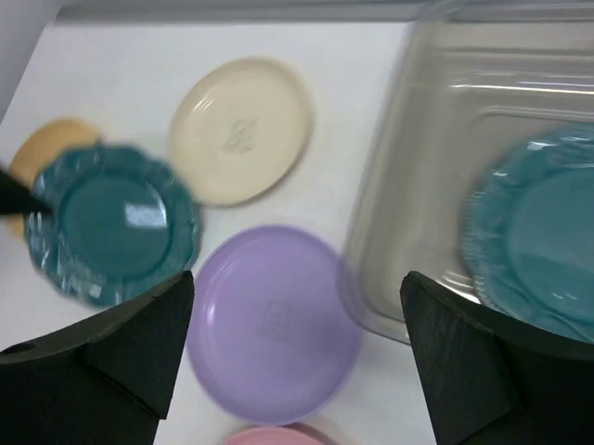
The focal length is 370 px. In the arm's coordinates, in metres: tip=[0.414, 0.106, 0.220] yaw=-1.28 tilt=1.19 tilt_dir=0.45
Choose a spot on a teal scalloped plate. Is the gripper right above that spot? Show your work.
Teal scalloped plate: at (121, 232)
Where the gripper would land: (366, 308)
Offset right in the picture ~ -0.303 m
Offset up in the picture ~ 0.105 m
Picture right, in the arm's axes = (cos(yaw), sin(yaw)) = (cos(-1.28), sin(-1.28)) = (0.287, -0.958)
Picture up, in the arm's axes = (-sin(yaw), cos(yaw)) = (0.958, 0.287)
Move = offset right * picture right + offset up * picture up = -0.303 * (0.287, -0.958) + 0.105 * (0.958, 0.287) = (0.014, 0.320) m
Target = tip + move = (0.414, 0.106) + (0.014, 0.320) = (0.428, 0.426) m
Length of the move = sqrt(0.014**2 + 0.320**2) = 0.320 m
Lined up (within 0.02 m)? 0.320 >= 0.02, so no
